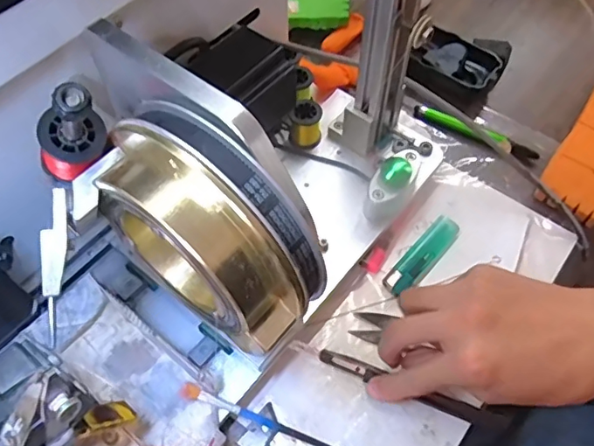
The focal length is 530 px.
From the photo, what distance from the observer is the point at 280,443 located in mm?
341

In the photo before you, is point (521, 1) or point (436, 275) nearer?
point (436, 275)

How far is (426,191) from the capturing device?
0.45m

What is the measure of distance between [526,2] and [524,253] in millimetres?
318

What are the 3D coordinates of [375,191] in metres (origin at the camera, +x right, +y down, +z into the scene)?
(0.058, -0.023, 0.390)

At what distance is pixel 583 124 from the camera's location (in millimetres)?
465

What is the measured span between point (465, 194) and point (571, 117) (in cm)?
13.6

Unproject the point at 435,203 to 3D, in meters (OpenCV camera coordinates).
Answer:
(0.116, -0.016, 0.441)

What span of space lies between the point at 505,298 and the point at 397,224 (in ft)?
0.46

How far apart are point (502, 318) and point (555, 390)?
0.05m

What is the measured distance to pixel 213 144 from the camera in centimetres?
20.9

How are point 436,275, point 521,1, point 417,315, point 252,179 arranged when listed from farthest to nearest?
point 521,1 → point 436,275 → point 417,315 → point 252,179

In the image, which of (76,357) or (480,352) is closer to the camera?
(480,352)

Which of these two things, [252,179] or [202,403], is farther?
[202,403]

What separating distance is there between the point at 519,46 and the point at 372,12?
27.3 centimetres

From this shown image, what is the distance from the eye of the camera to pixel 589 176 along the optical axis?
43.8 centimetres

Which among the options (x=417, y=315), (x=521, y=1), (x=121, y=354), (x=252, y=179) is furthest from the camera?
(x=521, y=1)

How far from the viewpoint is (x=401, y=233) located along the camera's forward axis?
42.7 centimetres

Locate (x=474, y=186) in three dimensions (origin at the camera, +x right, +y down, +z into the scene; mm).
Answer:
(151, -31, 450)

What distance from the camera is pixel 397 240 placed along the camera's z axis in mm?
424

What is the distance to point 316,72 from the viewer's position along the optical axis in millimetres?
479

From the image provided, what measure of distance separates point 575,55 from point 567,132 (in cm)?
12.4

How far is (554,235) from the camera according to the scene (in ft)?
1.41
